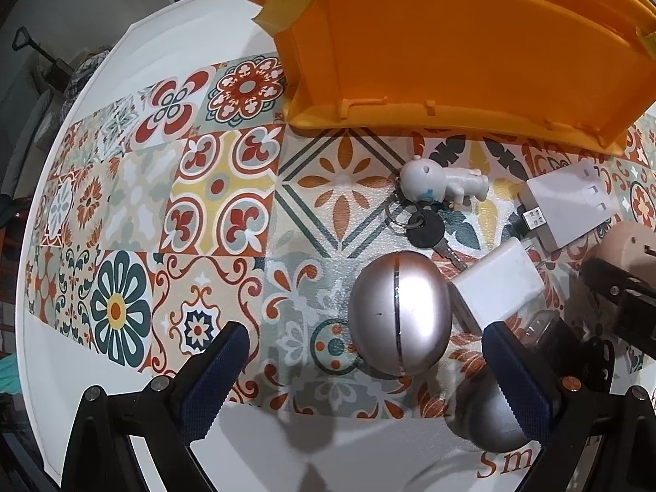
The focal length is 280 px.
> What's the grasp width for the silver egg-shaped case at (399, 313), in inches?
Probably around 2 inches.
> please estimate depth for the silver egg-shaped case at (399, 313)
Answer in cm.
Estimated at 13 centimeters.
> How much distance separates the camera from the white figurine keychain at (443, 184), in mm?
Roughly 150 millimeters.
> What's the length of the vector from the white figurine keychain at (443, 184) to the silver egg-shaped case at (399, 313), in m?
Roughly 0.07 meters.
